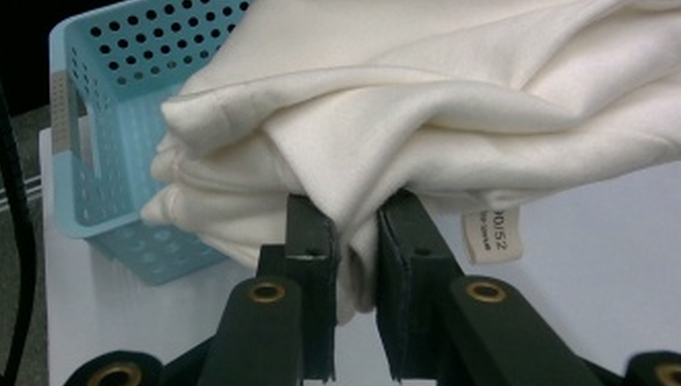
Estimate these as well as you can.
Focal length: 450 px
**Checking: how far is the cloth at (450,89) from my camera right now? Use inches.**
3.7 in

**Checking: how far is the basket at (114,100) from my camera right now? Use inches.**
14.6 in

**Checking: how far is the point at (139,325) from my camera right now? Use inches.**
10.5 in

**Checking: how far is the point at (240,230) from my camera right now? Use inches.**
4.8 in

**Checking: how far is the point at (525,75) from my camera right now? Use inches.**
4.1 in

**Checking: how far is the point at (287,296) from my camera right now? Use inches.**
2.7 in

